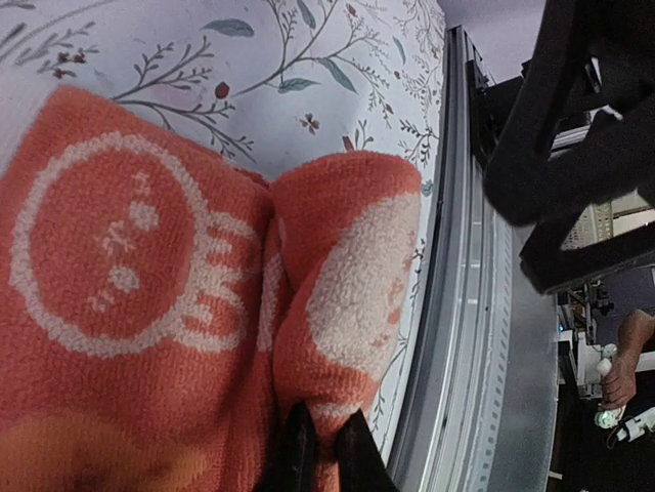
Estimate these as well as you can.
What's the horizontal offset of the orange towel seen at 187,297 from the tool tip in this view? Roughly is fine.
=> Taken left-right from the claw, the orange towel is located 0.03 metres to the left.
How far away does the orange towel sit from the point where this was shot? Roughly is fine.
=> From the viewpoint of this photo, the orange towel is 0.08 metres away.
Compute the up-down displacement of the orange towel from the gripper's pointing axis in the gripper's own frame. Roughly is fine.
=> To line the gripper up with the orange towel in its own frame, it must move 0.04 metres up.
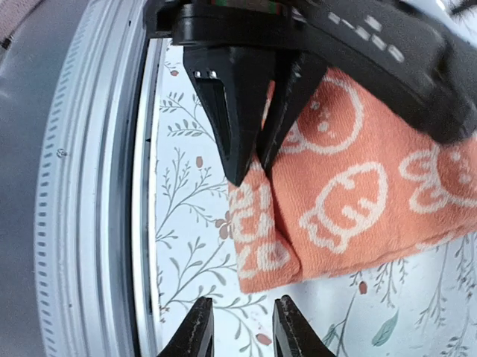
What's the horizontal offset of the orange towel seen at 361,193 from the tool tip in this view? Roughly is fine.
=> Taken left-right from the claw, the orange towel seen at 361,193 is located 0.06 metres to the right.
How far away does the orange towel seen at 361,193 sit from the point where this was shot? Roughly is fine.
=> From the viewpoint of this photo, the orange towel seen at 361,193 is 0.13 metres away.
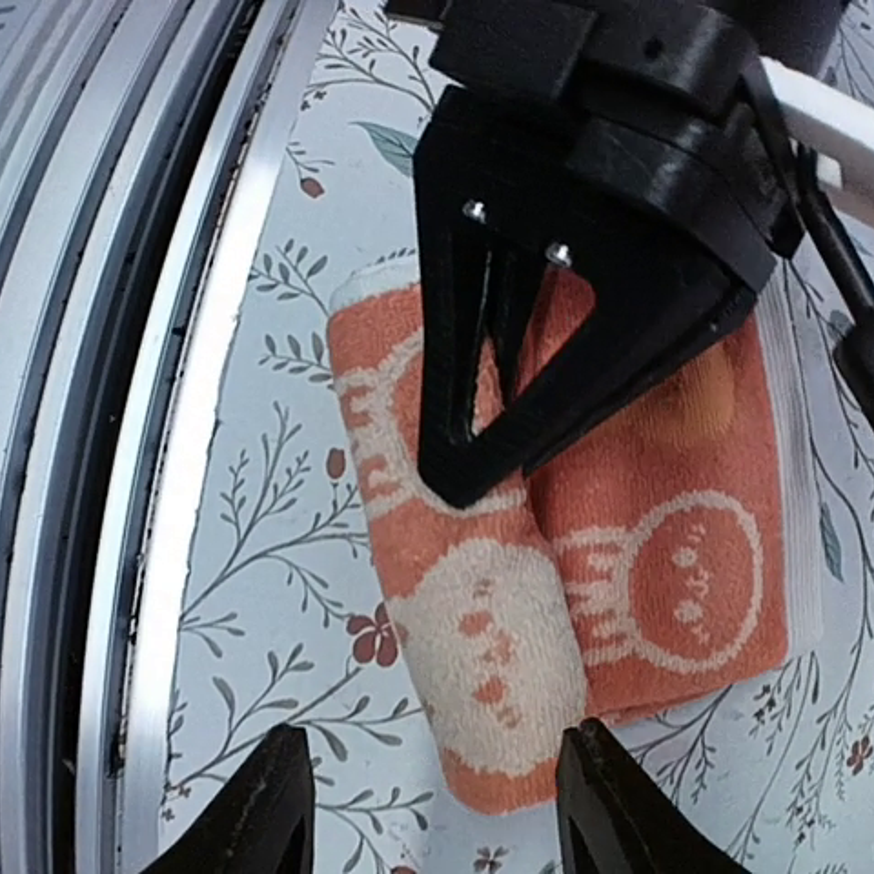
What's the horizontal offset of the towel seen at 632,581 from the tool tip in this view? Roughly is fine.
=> Taken left-right from the claw, the towel is located 0.05 metres to the right.
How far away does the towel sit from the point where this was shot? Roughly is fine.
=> From the viewpoint of this photo, the towel is 0.16 metres away.
